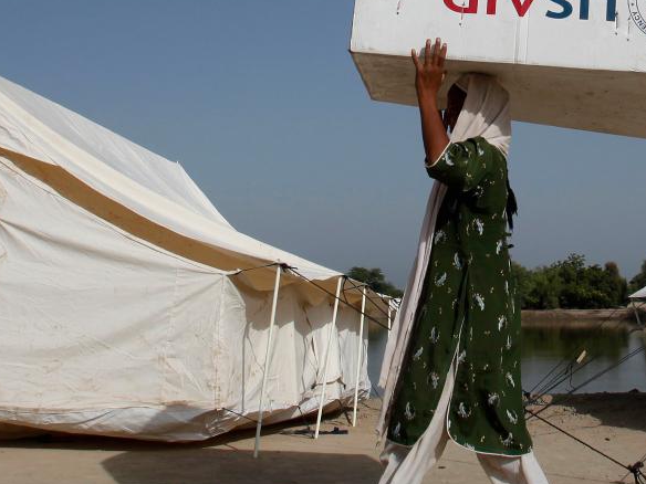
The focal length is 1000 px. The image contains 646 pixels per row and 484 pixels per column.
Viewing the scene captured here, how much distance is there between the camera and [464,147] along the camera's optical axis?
3.03 m

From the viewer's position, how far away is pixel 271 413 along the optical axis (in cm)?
784

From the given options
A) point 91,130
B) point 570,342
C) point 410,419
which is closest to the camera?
point 410,419

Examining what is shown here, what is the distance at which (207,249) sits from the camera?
702 cm

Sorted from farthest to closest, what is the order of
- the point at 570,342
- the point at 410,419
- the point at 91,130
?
the point at 570,342 > the point at 91,130 > the point at 410,419

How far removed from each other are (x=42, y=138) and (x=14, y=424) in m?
1.79

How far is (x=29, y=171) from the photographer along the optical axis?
698cm

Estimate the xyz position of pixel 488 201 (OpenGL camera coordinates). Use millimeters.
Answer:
(512, 123, -3095)

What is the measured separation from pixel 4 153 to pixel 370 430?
3.83 m

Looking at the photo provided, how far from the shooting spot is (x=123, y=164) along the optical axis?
354 inches

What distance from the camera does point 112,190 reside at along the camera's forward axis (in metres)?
6.84

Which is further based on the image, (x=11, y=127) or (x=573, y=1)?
(x=11, y=127)

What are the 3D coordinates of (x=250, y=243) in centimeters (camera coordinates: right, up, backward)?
(-50, 0, -760)

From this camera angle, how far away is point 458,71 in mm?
3336

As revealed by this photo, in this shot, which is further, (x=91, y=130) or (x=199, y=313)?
(x=91, y=130)

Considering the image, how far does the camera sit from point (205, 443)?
23.8ft

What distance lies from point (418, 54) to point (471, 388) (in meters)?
1.08

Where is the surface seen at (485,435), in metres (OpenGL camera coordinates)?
(0.47, -0.56, -2.94)

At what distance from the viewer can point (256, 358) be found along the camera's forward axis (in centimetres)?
727

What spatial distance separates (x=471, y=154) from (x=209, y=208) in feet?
27.6

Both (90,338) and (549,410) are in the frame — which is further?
(549,410)

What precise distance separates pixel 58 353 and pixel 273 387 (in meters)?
1.73

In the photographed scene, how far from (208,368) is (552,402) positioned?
5.43 metres
